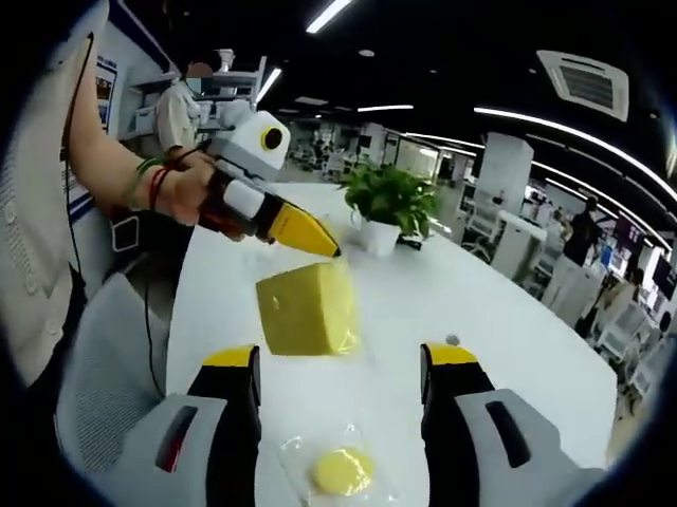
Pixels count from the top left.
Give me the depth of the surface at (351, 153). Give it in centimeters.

585.3 cm.

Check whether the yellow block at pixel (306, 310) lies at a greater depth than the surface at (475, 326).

No.

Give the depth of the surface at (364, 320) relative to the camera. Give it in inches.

19.6 in.

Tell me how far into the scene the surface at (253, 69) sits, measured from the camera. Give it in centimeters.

267.5 cm.

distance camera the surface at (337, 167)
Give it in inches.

231.8 in.

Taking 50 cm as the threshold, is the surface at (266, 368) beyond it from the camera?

No.

